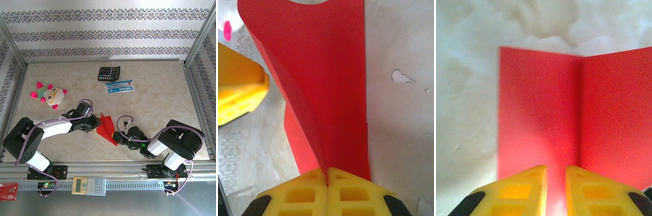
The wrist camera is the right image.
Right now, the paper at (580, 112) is 5.2 centimeters from the gripper tips.
